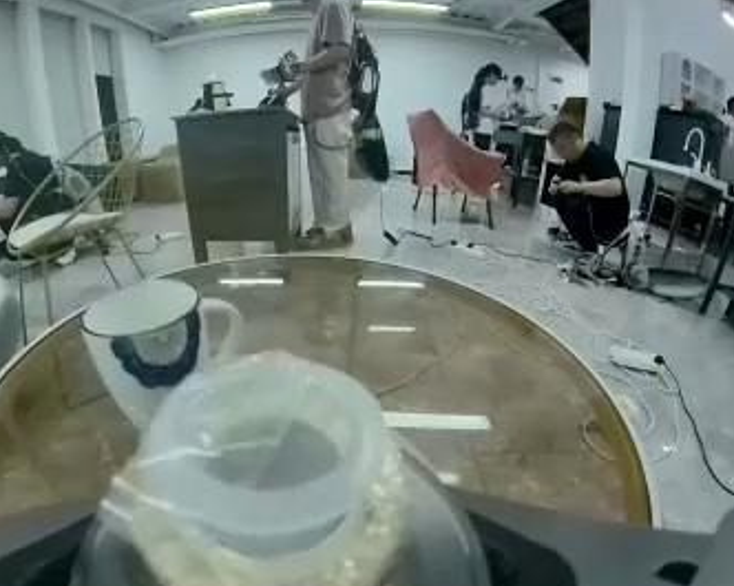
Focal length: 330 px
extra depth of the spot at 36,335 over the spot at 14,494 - 0.8 m
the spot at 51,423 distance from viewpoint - 0.2 m
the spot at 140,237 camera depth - 2.1 m
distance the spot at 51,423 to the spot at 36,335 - 1.2 m
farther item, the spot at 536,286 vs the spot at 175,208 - the spot at 175,208
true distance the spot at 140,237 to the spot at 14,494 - 2.5 m
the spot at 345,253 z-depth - 2.0 m
